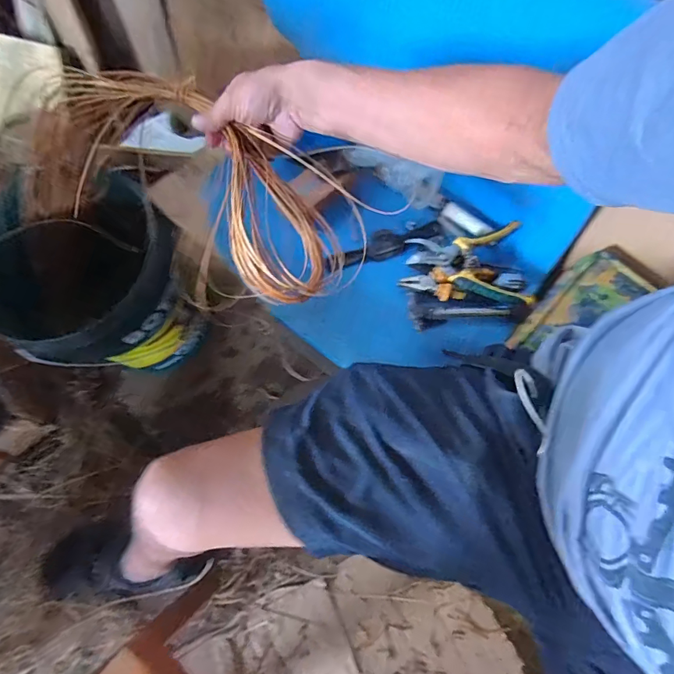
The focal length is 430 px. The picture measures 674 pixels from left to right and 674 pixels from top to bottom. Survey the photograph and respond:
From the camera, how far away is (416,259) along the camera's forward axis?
0.63 metres

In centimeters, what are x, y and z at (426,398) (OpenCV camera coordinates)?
(8.7, 6.0, 41.0)

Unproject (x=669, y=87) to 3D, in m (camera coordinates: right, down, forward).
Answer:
(0.149, -0.112, 0.192)

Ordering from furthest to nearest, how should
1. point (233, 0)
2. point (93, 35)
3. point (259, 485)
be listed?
point (93, 35) > point (233, 0) > point (259, 485)

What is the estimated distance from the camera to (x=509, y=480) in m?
0.36

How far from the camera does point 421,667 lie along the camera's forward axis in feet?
2.37

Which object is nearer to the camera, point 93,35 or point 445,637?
point 445,637

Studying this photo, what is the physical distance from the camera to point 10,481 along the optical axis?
0.79 meters

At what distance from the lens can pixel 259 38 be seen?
2.817 feet

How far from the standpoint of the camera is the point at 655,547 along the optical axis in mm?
250

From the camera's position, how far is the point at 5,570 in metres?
0.75

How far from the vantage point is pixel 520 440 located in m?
0.36

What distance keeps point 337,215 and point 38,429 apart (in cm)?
72.4

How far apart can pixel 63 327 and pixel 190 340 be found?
8.25 inches

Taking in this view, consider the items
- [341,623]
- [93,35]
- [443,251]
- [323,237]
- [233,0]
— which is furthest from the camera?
[93,35]

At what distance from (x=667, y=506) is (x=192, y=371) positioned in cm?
82.5

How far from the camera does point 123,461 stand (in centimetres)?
84.7

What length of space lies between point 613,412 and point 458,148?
9.72 inches

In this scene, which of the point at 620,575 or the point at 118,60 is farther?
the point at 118,60

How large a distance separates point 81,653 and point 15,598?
150mm

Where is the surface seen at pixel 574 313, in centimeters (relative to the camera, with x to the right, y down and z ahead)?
(31.1, -3.1, 55.8)

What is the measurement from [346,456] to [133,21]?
119.5cm

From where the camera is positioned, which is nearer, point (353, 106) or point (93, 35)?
point (353, 106)
